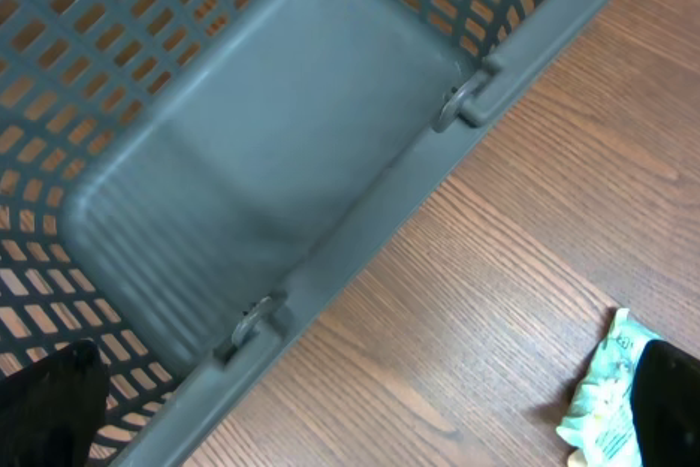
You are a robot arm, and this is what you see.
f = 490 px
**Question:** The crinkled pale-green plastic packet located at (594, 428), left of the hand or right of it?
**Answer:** Easy: right.

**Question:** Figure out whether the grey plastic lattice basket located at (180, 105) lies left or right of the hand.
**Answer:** Hmm, left.

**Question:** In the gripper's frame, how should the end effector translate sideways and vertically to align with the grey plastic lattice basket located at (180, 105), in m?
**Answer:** Shift 0.155m left and 0.048m down.

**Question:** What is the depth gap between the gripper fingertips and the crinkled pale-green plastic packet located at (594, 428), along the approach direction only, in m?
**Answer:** About 0.167m, forward only.

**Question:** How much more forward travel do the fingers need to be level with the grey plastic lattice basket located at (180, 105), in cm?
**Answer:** I'd say 37.1cm.

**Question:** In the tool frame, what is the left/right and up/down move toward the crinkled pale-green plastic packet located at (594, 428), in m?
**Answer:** Move 0.178m right and 0.227m down.

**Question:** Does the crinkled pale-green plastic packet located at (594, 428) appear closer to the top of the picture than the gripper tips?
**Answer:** No.

